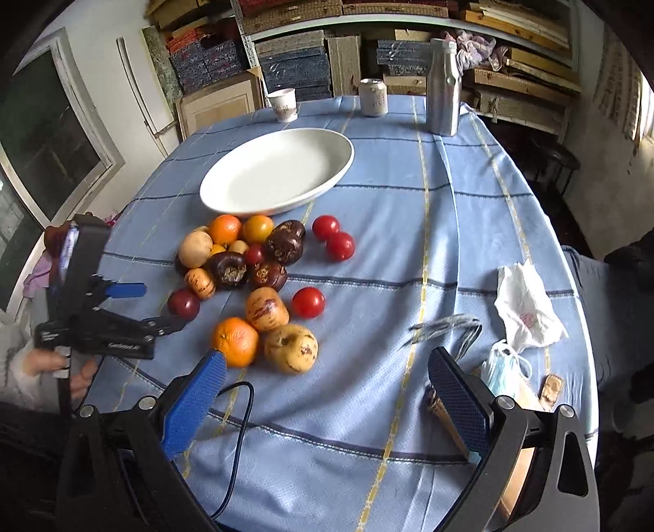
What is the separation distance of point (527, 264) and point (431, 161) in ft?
0.774

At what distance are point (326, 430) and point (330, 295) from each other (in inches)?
5.18

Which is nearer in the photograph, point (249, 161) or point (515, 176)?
point (515, 176)

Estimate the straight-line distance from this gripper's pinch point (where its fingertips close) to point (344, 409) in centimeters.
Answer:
9.0

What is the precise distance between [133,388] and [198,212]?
0.990 feet

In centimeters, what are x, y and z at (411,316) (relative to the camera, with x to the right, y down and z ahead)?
(7.6, 3.4, 22.0)

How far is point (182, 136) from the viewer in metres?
1.310

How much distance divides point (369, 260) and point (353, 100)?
1.806 ft

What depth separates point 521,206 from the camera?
0.890 feet

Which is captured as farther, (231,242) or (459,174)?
(459,174)

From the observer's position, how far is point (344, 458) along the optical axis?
0.541ft

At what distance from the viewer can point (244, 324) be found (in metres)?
0.216

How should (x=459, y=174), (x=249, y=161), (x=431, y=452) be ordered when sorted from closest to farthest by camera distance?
(x=431, y=452)
(x=459, y=174)
(x=249, y=161)

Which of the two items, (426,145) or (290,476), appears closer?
(290,476)

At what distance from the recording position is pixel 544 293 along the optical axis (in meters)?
0.201

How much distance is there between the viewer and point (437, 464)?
0.479 ft

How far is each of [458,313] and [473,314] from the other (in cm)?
2.0

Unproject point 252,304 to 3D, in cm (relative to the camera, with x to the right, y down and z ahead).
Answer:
(-6.7, 2.2, 21.5)

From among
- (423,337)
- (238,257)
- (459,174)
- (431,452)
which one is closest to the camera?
(431,452)

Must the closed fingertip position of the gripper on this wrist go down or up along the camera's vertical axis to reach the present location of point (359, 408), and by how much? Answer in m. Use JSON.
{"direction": "down", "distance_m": 0.069}

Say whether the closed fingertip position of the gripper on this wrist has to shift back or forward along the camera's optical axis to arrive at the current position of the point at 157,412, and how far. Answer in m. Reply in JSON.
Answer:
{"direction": "back", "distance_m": 0.066}

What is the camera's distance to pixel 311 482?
0.508 feet

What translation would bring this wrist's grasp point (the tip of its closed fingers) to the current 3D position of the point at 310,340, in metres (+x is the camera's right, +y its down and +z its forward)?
(-0.016, 0.013, 0.071)

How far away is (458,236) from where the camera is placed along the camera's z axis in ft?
0.852

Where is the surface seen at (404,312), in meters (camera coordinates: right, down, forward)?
(0.070, 0.031, 0.225)

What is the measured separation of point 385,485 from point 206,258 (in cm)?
28.5

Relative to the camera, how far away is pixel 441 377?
9.7 centimetres
